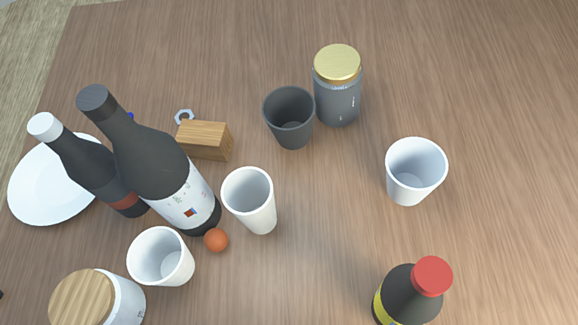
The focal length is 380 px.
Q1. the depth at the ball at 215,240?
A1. Around 543 millimeters.

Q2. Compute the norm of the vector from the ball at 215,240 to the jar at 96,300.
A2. Around 163 millimeters.

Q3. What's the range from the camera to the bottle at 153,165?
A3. Around 408 millimeters.

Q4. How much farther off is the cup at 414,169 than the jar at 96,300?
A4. Around 123 millimeters.

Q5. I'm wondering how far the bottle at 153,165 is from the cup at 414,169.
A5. Around 379 millimeters.

